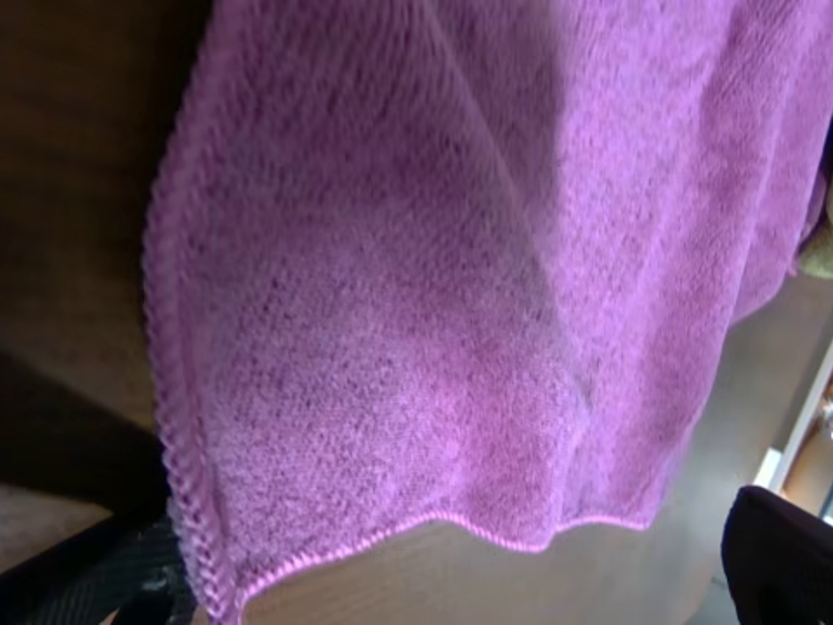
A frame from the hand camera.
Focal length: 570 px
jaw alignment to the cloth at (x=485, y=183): Right: 0.005 metres, then up: 0.048 metres.
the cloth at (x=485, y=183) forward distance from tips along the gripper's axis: 0.032 metres.
